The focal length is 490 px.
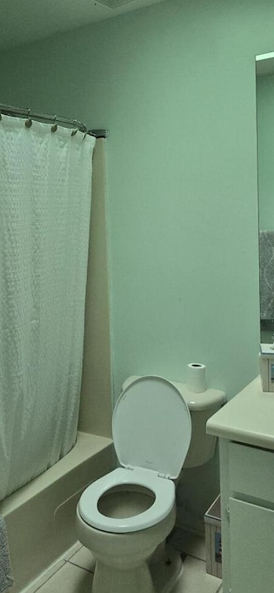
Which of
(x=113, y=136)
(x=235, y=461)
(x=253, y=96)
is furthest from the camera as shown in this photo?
(x=113, y=136)

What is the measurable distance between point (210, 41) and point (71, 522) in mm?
2207

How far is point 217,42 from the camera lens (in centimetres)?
196

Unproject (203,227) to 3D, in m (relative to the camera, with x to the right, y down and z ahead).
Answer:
(0.29, -0.31, 2.15)

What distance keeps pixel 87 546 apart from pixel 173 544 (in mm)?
665

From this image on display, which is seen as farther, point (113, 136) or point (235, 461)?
point (113, 136)

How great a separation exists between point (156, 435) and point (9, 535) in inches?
27.6

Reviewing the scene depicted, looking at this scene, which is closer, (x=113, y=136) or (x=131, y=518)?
(x=131, y=518)

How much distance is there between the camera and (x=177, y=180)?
2.17 metres

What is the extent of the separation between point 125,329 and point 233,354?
57cm

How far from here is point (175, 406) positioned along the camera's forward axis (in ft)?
7.02

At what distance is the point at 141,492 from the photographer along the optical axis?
2110 mm

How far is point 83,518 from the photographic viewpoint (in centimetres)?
181

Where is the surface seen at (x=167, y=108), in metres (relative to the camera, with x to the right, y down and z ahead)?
(0.14, -0.86, 2.14)

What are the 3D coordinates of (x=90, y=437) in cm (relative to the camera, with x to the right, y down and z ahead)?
(-25, 72, 259)

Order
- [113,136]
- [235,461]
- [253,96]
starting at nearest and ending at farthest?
[235,461] → [253,96] → [113,136]

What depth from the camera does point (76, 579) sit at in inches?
82.6

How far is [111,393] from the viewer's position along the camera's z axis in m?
2.53

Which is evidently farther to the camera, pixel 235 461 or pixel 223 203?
pixel 223 203

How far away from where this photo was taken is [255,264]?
206 centimetres

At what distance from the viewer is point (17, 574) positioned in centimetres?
200

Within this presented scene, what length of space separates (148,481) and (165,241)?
40.4 inches

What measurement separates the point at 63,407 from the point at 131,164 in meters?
1.21
